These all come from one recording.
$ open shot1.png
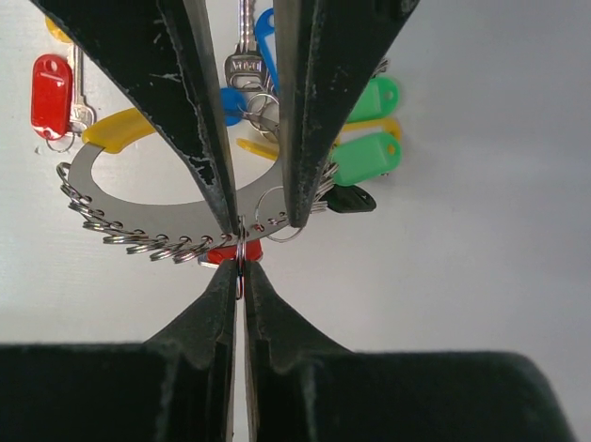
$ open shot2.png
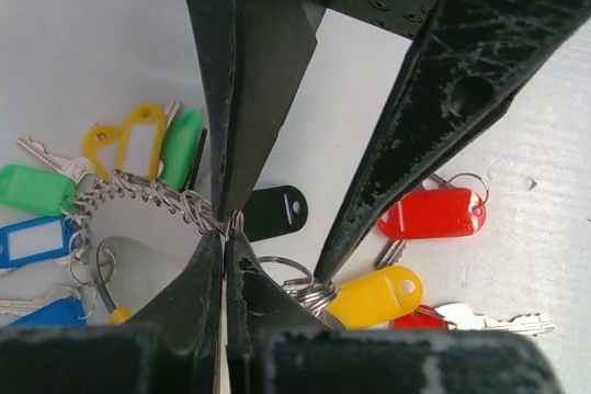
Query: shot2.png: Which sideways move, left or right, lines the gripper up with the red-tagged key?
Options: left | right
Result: right
